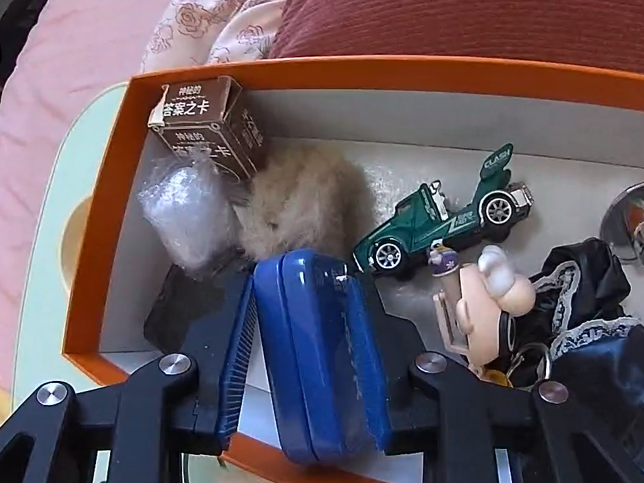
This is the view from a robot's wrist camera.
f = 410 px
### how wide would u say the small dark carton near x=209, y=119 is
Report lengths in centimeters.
~3.0 cm

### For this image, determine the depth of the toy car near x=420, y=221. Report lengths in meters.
~0.138 m

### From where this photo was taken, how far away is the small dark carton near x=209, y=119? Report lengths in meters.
~0.149 m

